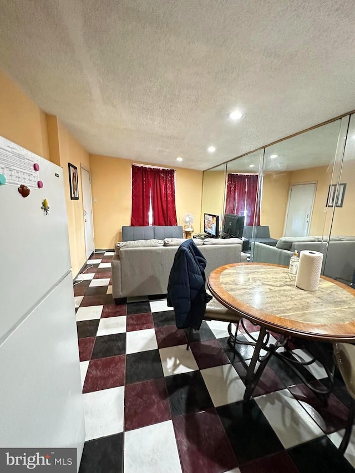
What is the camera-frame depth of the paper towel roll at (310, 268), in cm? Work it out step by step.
Edges: (312, 250), (306, 291)
Actual size parallel to the image plane ≈ 27.0 cm
Size in pixels = √((312 - 306)² + (291 - 250)²) = 41 px
Focal length ≈ 180 px
Distance from the camera = focal length × actual size / size in pixels = 180 × 27.0 / 41 = 118.5 cm
